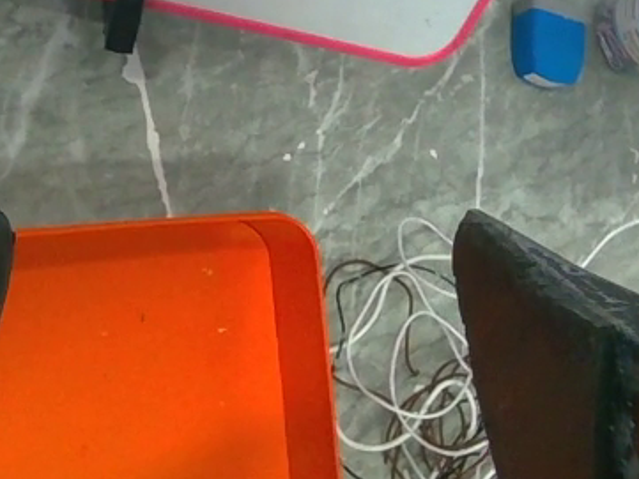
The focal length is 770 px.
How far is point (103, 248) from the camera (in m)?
0.352
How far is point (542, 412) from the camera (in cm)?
10.2
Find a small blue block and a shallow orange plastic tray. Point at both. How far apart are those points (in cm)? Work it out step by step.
Small blue block: pixel (546, 27), depth ≈ 46.3 cm
Shallow orange plastic tray: pixel (149, 444), depth ≈ 34.7 cm
Offset across the image ≈ 30.5 cm
Depth offset = 46.3 - 34.7 = 11.6 cm
Straight-line distance = √(offset across the image² + depth offset²) = √(30.5² + 11.6²) = 32.6 cm
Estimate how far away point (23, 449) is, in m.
0.326
